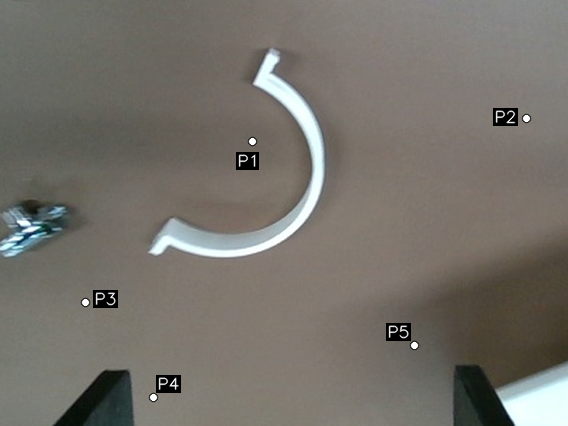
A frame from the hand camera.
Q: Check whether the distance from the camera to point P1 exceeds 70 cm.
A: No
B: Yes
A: A
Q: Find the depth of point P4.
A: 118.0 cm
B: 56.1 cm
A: B
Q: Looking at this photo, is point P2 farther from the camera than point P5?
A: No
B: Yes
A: A
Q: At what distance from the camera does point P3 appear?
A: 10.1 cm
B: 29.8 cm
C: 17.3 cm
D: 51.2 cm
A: D
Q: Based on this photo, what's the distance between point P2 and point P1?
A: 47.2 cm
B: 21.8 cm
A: B
